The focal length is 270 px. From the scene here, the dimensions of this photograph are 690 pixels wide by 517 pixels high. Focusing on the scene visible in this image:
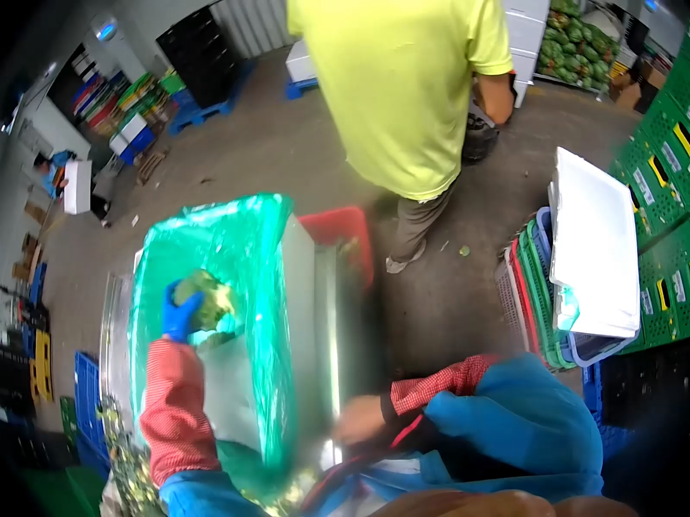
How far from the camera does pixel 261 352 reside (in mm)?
380

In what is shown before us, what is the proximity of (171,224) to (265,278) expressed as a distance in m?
0.329

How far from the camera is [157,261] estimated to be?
21.06 inches

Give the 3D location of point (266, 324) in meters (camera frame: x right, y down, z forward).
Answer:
(-0.126, 0.104, 0.401)

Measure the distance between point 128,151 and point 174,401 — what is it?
3.125 metres

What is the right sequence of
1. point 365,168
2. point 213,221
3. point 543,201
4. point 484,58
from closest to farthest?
point 484,58 < point 213,221 < point 365,168 < point 543,201

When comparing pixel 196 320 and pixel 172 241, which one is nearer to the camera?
pixel 196 320

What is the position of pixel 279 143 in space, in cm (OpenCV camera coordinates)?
(-54.1, -93.4, 196.7)

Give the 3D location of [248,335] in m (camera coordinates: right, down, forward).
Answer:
(-0.156, 0.123, 0.395)

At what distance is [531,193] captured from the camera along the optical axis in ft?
4.220

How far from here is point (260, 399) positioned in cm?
34.1

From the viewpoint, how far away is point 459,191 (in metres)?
1.462

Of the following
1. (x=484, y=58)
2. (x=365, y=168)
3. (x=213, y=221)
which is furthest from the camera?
(x=365, y=168)

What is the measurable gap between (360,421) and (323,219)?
0.934 meters

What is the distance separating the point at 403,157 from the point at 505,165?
3.900 feet

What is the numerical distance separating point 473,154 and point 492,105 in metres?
1.221

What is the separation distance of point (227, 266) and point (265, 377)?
33.8 centimetres

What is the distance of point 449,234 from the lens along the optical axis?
1433 millimetres

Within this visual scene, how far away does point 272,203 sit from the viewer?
0.494 meters

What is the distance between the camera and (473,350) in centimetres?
116.9

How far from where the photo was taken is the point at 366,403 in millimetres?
412

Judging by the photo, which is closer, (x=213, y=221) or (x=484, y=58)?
(x=484, y=58)
